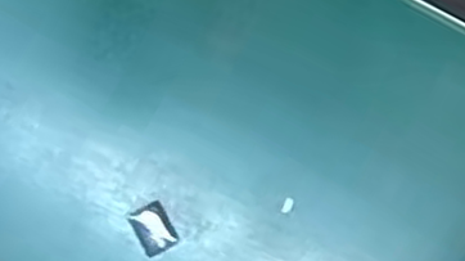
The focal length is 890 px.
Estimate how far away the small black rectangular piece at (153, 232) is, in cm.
37.6
